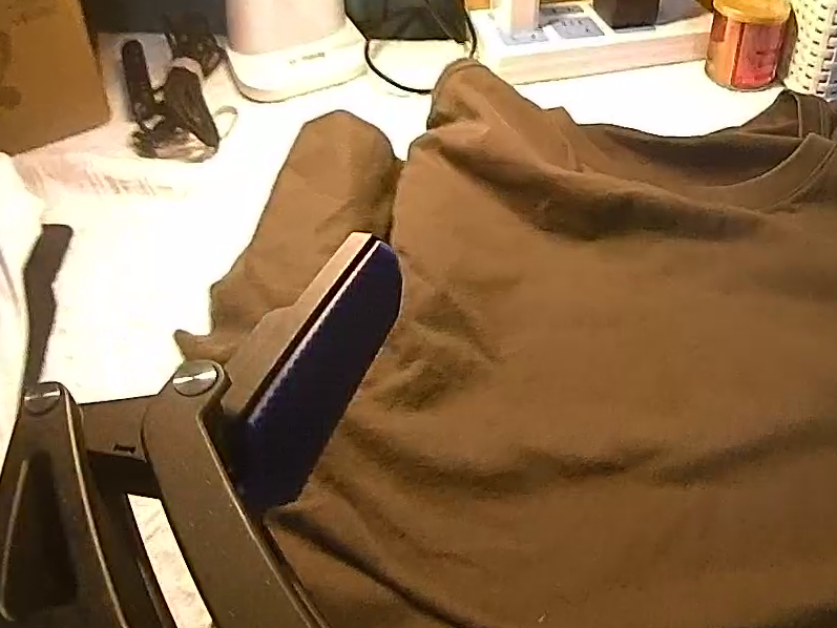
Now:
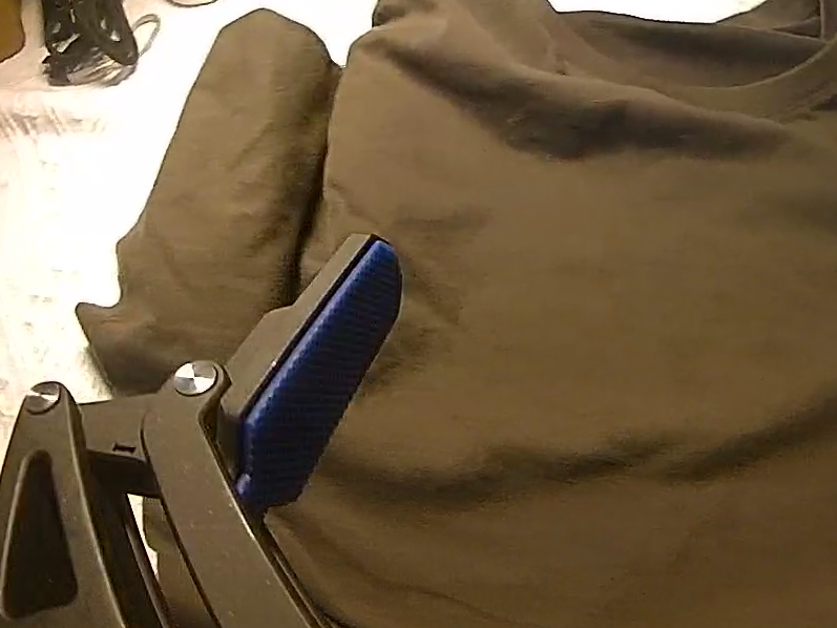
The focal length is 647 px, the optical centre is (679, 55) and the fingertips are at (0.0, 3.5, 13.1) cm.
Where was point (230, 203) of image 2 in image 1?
[318, 258]
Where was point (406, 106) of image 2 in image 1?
[455, 192]
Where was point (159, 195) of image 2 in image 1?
[256, 248]
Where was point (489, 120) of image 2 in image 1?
[522, 206]
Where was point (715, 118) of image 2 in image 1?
[707, 208]
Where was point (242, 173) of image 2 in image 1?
[326, 236]
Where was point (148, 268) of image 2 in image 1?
[244, 305]
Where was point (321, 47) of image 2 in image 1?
[388, 144]
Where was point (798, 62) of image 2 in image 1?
[778, 162]
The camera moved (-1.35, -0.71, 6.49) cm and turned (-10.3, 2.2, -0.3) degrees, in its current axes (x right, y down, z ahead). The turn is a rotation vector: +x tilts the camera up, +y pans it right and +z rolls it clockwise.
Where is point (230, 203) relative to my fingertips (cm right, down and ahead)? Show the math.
Same point in image 1: (318, 258)
Lens distortion: too large to triangulate
Estimated depth ≈ 17.3 cm
Right of the camera ≈ -14.9 cm
Down from the camera ≈ 4.9 cm
From the fingertips = (right, down, depth) - fingertips = (-14.9, 4.9, 17.3) - (0.0, 3.5, 13.1) = (-14.9, 1.4, 4.2) cm
Would closing now pinch that exact spot? no
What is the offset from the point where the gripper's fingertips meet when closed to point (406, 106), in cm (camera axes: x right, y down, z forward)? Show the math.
Same point in image 1: (455, 192)
Lens distortion: too large to triangulate
Estimated depth ≈ 24.4 cm
Right of the camera ≈ -11.0 cm
Down from the camera ≈ 2.1 cm
From the fingertips = (right, down, depth) - fingertips = (-11.0, 2.1, 24.4) - (0.0, 3.5, 13.1) = (-11.0, -1.4, 11.3) cm
Would closing now pinch that exact spot? no
